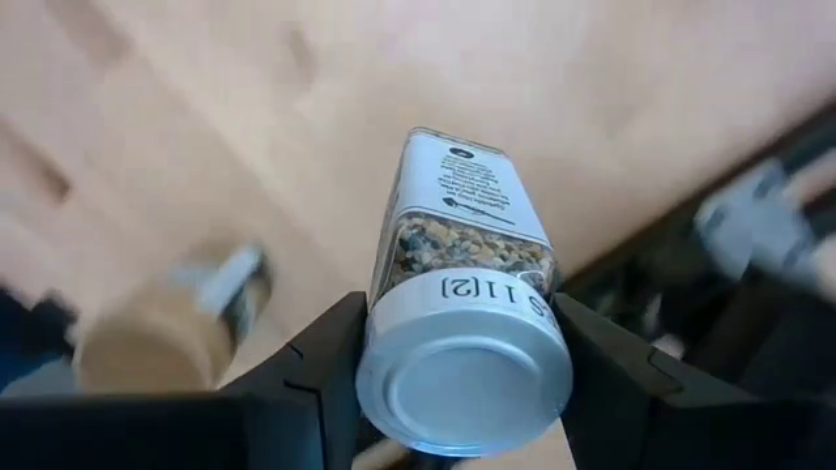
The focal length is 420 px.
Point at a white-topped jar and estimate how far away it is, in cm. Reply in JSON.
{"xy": [465, 370], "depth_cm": 7.9}
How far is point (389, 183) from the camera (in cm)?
26.9
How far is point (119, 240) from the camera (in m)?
0.277
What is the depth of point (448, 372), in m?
0.079
